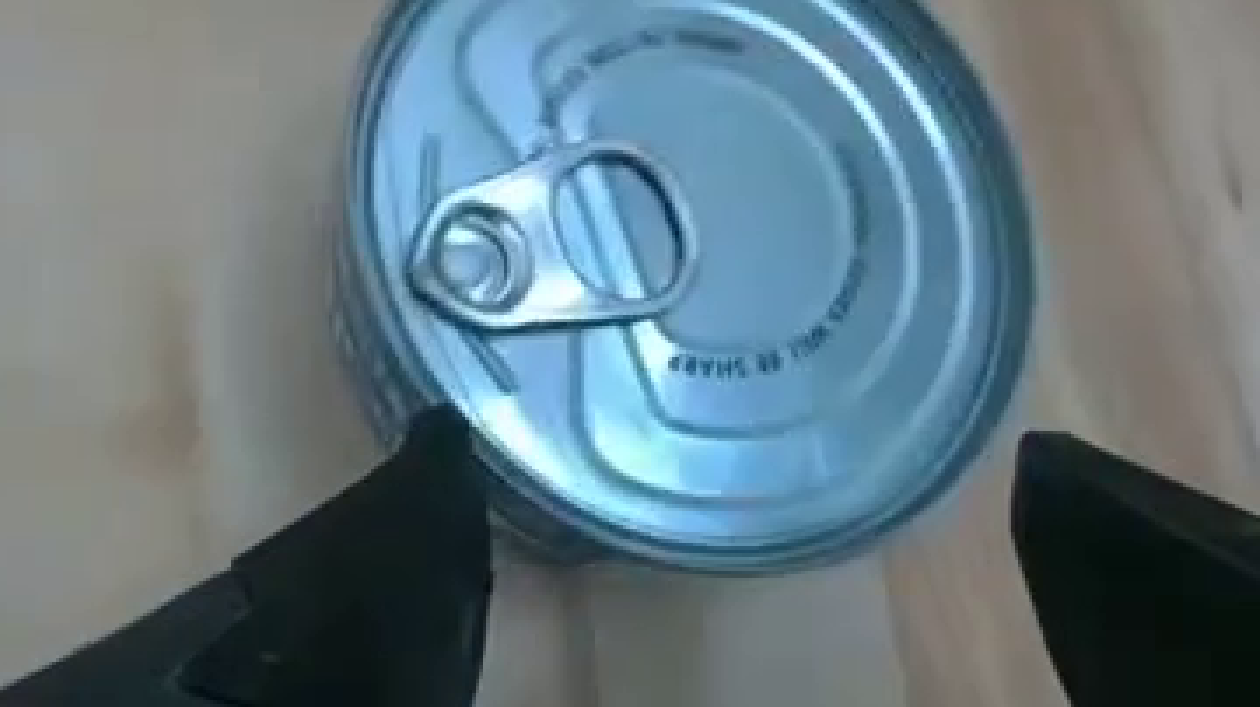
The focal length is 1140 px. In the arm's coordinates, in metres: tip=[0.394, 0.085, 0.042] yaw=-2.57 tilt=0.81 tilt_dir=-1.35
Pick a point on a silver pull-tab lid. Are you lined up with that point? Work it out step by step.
Silver pull-tab lid: at (684, 274)
Going straight down, the gripper lands at: (736, 493)
Gap right in the picture: about -0.007 m
Gap up in the picture: about 0.022 m
Picture right, in the arm's axes = (cos(yaw), sin(yaw)) = (cos(-2.57), sin(-2.57)) = (-0.841, -0.541)
Picture up, in the arm's axes = (-sin(yaw), cos(yaw)) = (0.541, -0.841)
Move = gap right * picture right + gap up * picture up = -0.007 * (-0.841, -0.541) + 0.022 * (0.541, -0.841) = (0.018, -0.015) m
Target = tip + move = (0.394, 0.085) + (0.018, -0.015) = (0.412, 0.070) m
Length of the move = sqrt(0.018^2 + (-0.015)^2) = 0.023 m
Lined up (within 0.02 m)? 0.023 >= 0.02, so no
